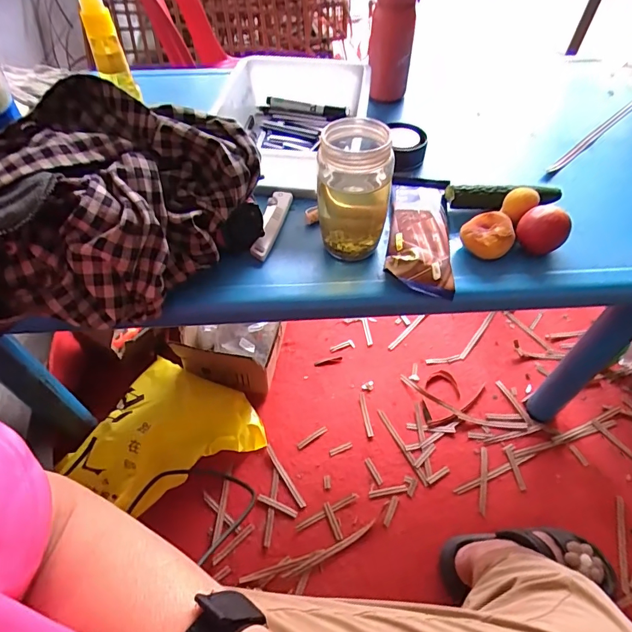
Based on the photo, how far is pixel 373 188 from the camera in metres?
0.43

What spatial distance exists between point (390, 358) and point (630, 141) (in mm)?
572

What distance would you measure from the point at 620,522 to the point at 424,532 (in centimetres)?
34.7

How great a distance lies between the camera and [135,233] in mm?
364

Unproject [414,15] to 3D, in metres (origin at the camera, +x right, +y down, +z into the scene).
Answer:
(0.153, -0.468, 0.680)

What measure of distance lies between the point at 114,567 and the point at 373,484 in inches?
25.15

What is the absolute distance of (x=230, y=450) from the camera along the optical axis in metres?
0.81

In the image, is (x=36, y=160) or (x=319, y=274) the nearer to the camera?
(x=36, y=160)

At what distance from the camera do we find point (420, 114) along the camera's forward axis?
82.4cm

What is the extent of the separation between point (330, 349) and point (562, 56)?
1041 mm

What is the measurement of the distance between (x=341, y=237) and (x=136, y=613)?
0.38 meters

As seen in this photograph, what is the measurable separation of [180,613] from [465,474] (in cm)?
70.9

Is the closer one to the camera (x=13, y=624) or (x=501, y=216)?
(x=13, y=624)

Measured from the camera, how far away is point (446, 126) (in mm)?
913

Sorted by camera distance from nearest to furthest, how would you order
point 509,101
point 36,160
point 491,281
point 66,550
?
1. point 66,550
2. point 36,160
3. point 491,281
4. point 509,101

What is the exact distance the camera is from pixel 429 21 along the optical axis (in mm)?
729

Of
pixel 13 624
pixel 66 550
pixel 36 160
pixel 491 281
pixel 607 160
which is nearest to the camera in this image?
pixel 13 624

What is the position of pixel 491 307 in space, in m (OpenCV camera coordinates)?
(0.197, -0.010, 0.492)

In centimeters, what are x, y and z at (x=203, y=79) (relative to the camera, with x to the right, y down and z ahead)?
(-17.7, -37.4, 69.1)

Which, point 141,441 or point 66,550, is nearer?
point 66,550

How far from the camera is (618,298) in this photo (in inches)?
20.02

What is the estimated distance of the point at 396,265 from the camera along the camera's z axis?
47.2 centimetres

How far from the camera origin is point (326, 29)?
5.538 feet
